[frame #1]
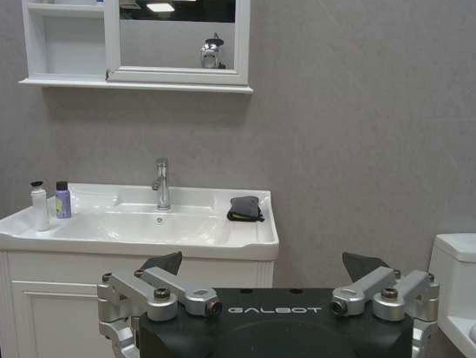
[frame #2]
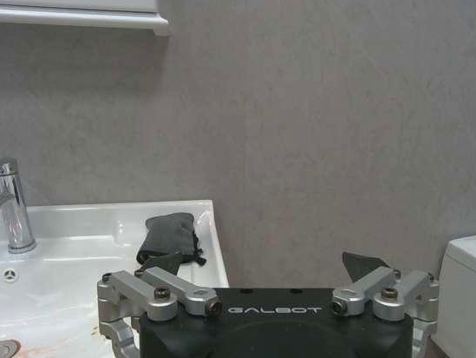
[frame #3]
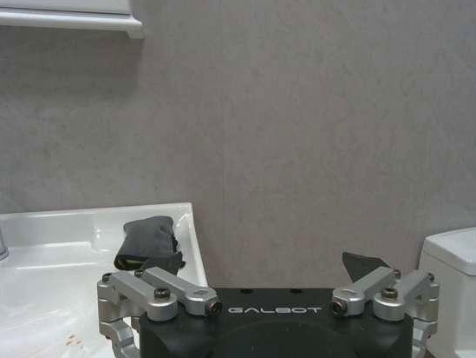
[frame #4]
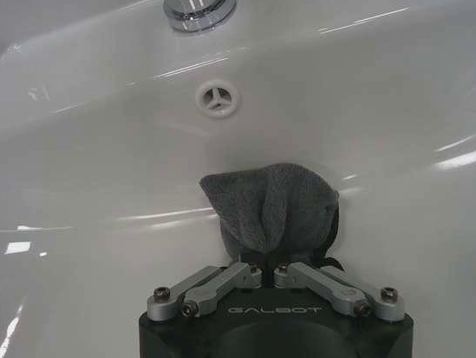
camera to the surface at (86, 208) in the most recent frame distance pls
0.27 metres
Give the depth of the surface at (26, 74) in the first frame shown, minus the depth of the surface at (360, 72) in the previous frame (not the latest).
0.45 metres
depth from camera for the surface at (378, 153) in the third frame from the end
0.85 metres
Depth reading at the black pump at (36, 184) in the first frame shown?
0.98 metres
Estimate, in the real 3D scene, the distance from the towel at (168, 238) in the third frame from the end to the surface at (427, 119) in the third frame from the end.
0.70 metres
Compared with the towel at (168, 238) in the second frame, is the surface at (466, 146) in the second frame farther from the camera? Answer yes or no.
yes
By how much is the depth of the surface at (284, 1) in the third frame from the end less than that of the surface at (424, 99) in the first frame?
0.50 metres
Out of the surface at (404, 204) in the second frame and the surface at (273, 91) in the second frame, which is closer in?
the surface at (273, 91) in the second frame
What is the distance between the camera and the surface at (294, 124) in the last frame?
0.23 metres
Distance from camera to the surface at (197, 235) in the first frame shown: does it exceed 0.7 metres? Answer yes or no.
yes
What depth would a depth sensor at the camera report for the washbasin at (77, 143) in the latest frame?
0.24 metres
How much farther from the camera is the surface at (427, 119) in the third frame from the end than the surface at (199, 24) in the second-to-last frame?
0.12 metres
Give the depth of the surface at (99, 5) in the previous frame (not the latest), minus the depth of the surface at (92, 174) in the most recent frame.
0.33 metres
